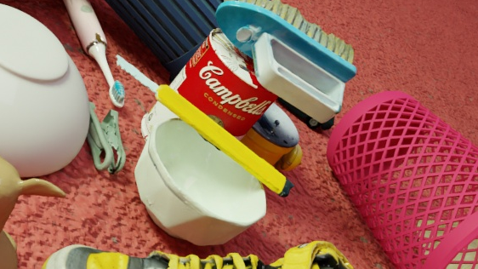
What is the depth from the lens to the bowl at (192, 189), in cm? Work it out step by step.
Edges: (148, 134), (259, 220)
Actual span across the line of sight: about 11.8 cm
Span in the image = sqrt((259 - 148)^2 + (220 - 134)^2) = 140 px
Focal length: about 780 px
Distance = focal length * actual span / span in the image = 780 * 11.8 / 140 = 65.7 cm
